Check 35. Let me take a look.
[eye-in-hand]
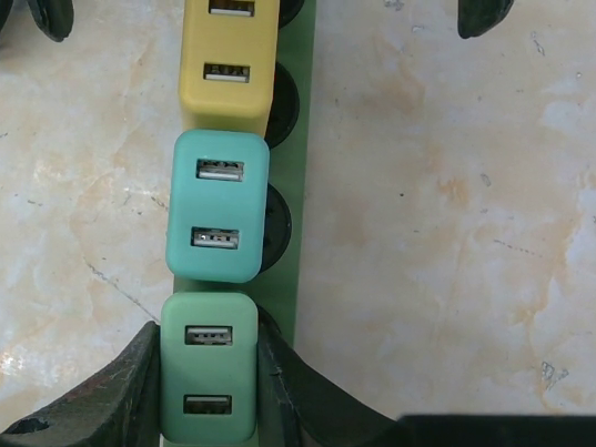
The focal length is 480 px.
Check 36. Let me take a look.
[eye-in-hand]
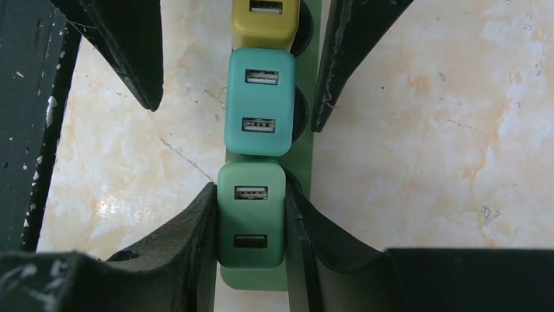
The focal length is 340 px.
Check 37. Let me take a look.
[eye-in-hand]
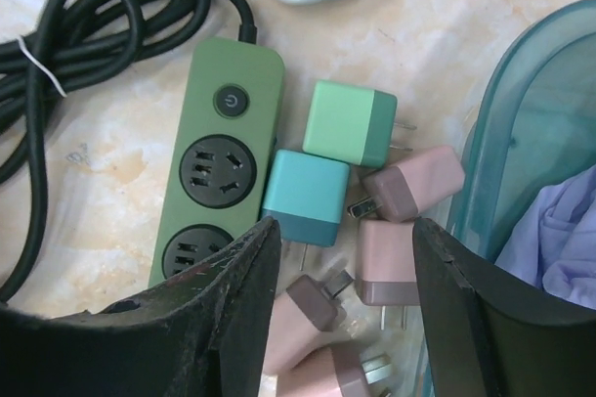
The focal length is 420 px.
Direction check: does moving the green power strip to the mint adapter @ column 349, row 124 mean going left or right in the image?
right

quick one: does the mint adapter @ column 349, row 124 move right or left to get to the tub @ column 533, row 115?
right

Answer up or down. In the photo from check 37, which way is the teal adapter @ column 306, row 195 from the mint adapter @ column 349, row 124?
down

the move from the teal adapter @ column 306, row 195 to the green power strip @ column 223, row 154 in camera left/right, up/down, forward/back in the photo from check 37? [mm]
39 to the left, 21 up and 11 back

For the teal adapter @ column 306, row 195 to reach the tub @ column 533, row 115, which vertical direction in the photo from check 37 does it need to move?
up

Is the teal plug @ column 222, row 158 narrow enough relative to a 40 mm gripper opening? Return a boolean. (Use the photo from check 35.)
true

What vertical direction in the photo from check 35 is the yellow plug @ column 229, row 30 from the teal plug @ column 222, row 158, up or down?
up

